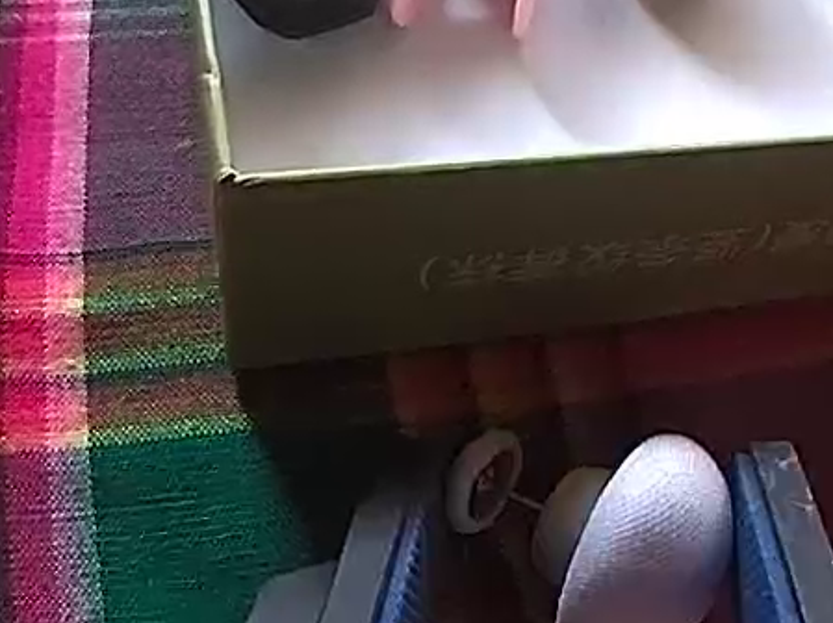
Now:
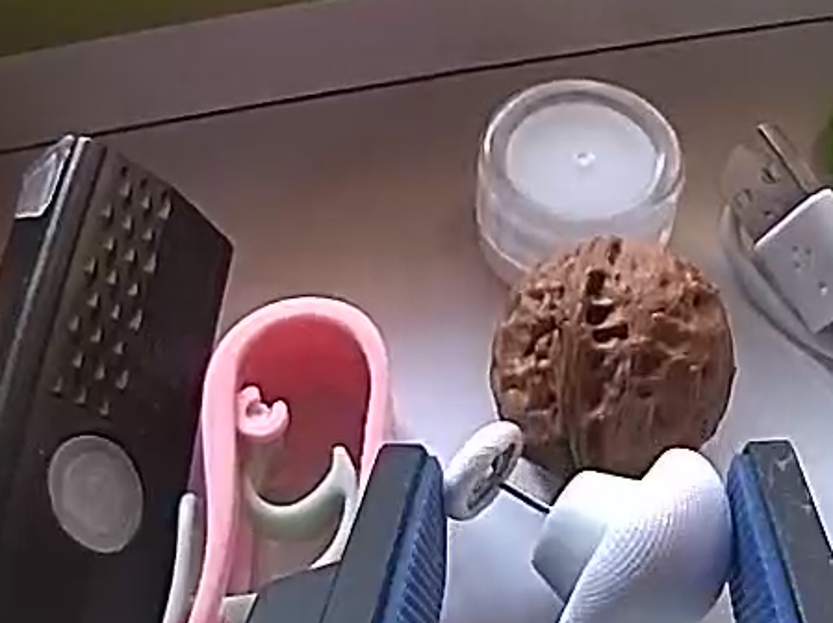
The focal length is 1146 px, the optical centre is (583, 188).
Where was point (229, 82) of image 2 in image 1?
out of view
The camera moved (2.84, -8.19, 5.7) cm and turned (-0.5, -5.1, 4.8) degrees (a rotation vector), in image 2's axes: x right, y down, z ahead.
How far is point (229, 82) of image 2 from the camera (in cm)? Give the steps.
Match in image 1: out of view, so can't triangulate
Depth by eye ≈ 16.4 cm
